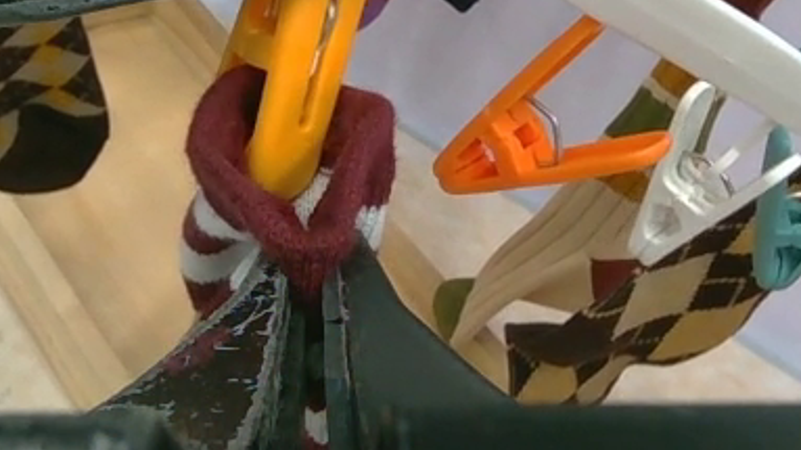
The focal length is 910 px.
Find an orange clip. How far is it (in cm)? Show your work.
Pixel: (298, 76)
Endpoints: (228, 53), (339, 85)
Size in the image = √((339 − 228)² + (85 − 53)²) = 116 px
True size ≈ 2.0 cm
Depth = focal length × true size ÷ size in the image = 910 × 2.0 ÷ 116 = 15.7 cm
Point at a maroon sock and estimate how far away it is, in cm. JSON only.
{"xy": [350, 153], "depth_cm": 14.5}
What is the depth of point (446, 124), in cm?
79.0
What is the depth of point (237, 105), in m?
0.150
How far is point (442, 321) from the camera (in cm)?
58.6
